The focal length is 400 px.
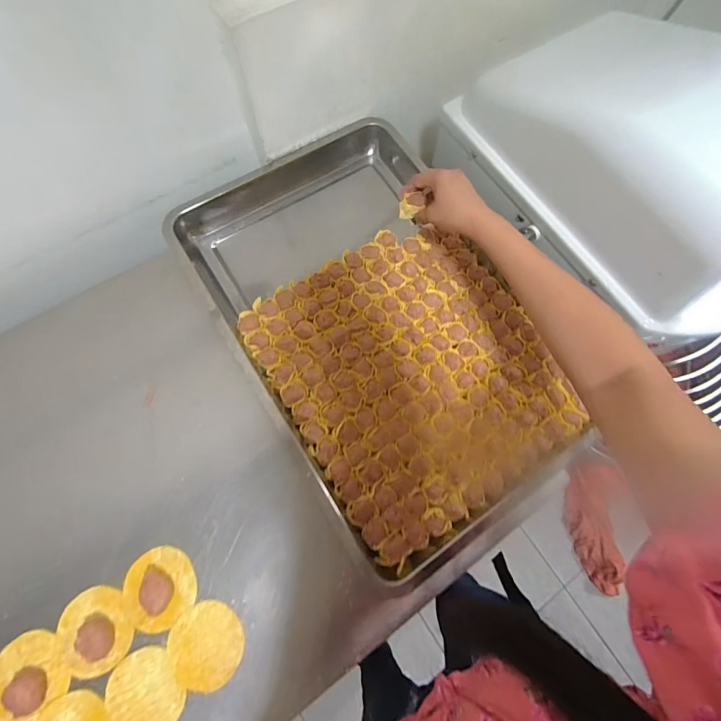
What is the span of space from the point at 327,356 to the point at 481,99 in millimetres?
512

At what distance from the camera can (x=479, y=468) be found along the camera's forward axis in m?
0.51

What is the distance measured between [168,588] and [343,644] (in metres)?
0.21

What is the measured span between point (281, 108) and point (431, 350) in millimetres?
392

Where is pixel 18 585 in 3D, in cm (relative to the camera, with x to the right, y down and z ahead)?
(-39.4, 25.9, 51.0)

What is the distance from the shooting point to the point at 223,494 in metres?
0.53

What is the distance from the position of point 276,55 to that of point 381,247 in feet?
0.89

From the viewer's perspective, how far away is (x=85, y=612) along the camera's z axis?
49.9 cm

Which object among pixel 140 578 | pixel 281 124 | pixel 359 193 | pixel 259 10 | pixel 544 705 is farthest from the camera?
pixel 359 193

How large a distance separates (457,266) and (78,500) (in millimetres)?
588

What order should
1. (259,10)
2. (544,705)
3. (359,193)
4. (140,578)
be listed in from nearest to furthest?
(544,705) < (259,10) < (140,578) < (359,193)

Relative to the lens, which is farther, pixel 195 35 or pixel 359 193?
pixel 359 193

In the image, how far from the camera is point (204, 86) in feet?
1.64

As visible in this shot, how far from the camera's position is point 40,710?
477mm

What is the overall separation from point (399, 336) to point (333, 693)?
111.2 centimetres

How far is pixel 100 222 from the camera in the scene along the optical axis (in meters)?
0.60

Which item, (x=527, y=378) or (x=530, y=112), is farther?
(x=530, y=112)

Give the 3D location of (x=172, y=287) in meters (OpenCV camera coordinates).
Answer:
(-0.261, -0.106, 0.573)

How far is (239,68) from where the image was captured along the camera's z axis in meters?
0.46

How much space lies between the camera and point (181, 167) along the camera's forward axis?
581 millimetres

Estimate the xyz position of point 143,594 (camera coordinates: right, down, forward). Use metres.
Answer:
(-0.241, 0.259, 0.484)

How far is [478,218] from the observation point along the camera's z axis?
42.3 centimetres

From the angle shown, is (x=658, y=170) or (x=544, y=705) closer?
(x=544, y=705)
